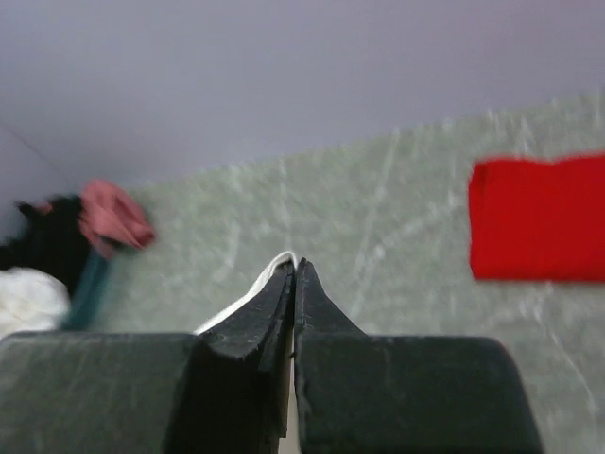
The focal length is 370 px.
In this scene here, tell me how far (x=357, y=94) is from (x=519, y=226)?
1.152 feet

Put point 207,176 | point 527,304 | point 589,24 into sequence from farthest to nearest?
point 207,176 → point 589,24 → point 527,304

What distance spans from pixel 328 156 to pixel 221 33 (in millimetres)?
283

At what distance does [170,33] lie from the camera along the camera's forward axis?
0.607 metres

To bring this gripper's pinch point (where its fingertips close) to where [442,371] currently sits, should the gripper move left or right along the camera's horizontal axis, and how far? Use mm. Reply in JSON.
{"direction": "right", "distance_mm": 17}

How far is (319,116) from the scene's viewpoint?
70.8cm

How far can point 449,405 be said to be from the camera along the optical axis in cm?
3.0

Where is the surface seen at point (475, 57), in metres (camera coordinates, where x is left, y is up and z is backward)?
(-0.264, 0.268, -0.586)

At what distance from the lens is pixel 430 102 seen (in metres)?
0.658

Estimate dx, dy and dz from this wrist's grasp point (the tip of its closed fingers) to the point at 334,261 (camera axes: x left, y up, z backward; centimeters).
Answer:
(-4.3, -3.8, -43.1)

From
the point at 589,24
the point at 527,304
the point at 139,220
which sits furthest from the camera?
the point at 139,220

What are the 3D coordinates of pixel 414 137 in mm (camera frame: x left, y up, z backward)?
(-191, 161, -679)

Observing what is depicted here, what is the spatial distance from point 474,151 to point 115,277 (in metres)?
0.705

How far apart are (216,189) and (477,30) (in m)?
0.554

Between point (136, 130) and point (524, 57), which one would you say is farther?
point (136, 130)

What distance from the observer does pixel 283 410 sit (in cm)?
5.9

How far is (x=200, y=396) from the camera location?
0.118 ft

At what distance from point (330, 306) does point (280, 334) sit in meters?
0.022

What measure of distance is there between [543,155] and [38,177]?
3.476 ft

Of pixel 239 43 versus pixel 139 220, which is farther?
pixel 139 220

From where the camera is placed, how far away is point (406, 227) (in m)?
0.572

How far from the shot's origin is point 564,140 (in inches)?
22.30

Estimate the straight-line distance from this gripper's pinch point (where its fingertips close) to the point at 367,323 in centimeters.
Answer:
38.1

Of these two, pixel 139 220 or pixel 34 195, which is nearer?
pixel 139 220

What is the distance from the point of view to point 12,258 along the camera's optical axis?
2.288 ft

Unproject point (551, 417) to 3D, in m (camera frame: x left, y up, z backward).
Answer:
(-0.249, -0.198, -0.378)

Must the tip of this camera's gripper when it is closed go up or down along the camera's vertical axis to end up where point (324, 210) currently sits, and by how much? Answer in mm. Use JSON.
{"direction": "up", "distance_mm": 44}
